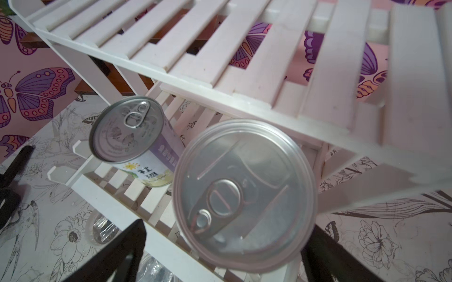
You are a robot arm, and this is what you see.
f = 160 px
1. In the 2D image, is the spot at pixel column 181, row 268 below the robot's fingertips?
Yes.
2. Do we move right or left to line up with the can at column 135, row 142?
Left.
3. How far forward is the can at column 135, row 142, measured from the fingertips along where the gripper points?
About 6.9 centimeters.
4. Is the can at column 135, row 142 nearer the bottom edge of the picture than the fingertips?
No.
